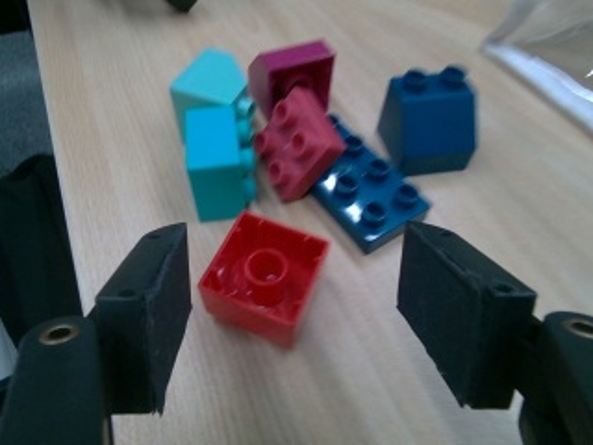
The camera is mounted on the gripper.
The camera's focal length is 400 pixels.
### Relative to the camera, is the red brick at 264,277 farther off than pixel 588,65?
No

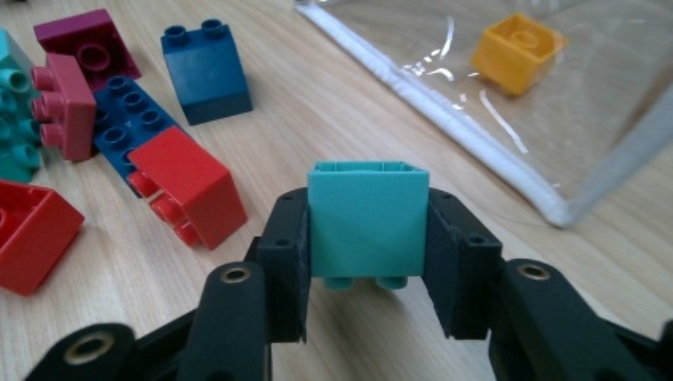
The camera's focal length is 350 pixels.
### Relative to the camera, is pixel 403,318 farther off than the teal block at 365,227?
Yes

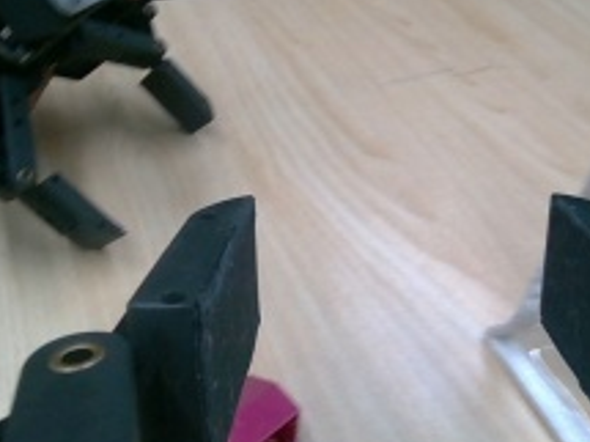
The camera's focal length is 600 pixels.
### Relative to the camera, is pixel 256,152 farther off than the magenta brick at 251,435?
Yes

